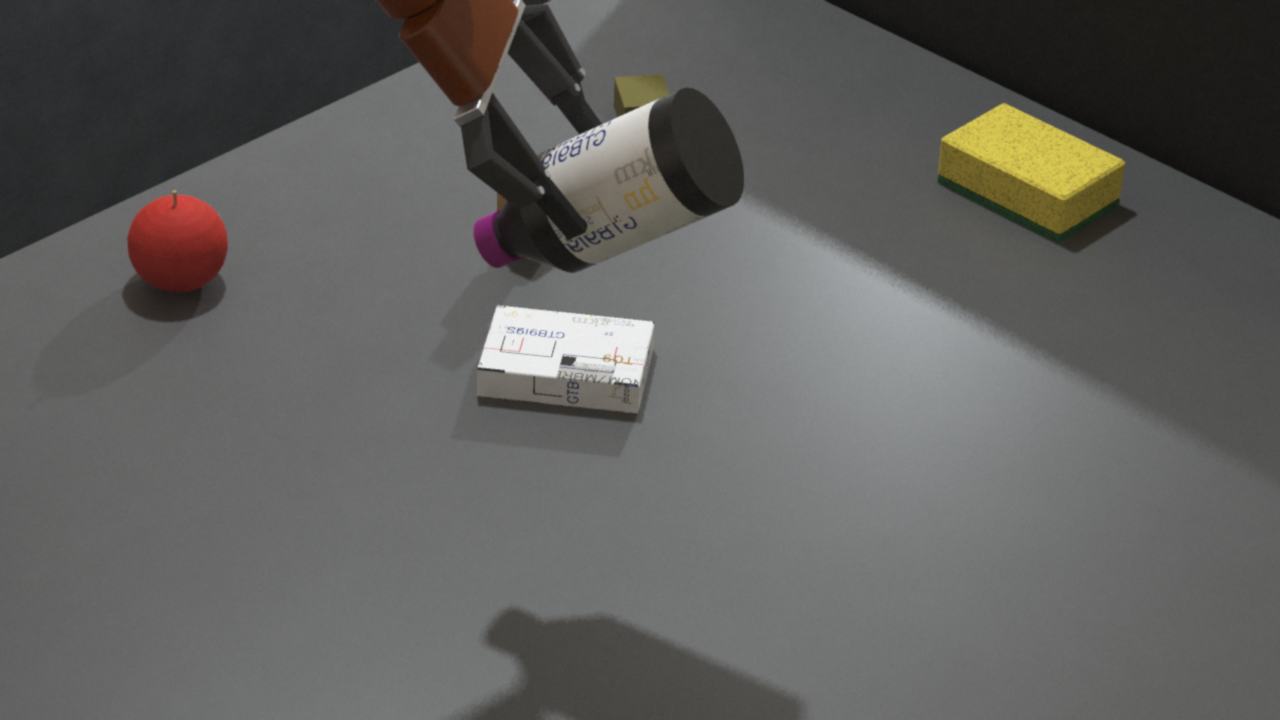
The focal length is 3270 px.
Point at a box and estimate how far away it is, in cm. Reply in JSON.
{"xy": [566, 359], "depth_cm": 204.4}
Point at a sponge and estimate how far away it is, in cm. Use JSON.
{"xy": [1031, 172], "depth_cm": 221.3}
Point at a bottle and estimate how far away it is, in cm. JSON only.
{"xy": [625, 185], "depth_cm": 176.0}
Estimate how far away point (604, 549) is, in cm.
192.6
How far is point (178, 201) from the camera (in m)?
2.108
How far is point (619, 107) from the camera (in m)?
2.312
